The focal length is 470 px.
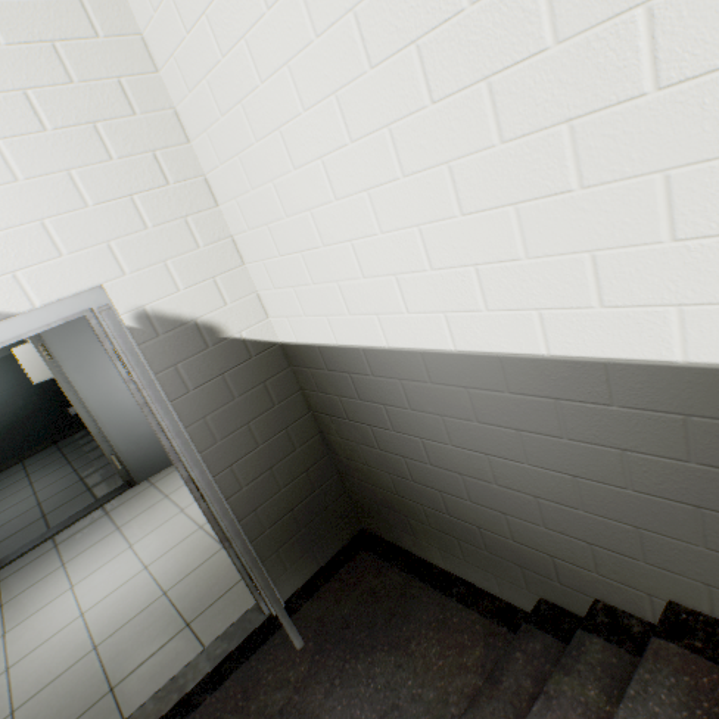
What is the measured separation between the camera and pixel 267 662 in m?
2.68

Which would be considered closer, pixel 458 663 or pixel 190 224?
pixel 458 663

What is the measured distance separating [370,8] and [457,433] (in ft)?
5.16

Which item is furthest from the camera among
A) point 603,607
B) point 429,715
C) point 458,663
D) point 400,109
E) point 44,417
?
point 44,417

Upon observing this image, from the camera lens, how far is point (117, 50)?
235 centimetres

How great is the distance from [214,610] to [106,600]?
1136mm

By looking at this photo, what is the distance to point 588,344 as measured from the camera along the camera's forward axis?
4.55ft

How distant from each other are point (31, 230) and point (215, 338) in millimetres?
928

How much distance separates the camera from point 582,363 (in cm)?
143

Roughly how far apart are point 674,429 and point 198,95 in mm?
2426

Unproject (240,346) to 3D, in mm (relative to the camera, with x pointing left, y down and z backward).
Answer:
(674, -68, -2791)

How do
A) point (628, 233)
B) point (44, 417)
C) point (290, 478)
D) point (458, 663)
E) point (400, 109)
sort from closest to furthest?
point (628, 233), point (400, 109), point (458, 663), point (290, 478), point (44, 417)

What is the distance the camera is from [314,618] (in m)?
2.84

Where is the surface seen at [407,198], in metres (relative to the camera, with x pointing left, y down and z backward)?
(-0.17, -0.56, -1.65)

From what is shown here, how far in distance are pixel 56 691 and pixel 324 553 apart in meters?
1.85

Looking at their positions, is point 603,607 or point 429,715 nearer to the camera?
point 603,607

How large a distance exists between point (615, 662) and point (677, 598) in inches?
13.1

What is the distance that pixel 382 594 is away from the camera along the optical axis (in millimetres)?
2803

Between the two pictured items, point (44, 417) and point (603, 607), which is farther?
point (44, 417)

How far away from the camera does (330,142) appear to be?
1.80m

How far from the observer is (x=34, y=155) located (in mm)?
2181

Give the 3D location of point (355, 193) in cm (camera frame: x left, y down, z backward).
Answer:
(1, -63, -183)

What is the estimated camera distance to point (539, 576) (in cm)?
213
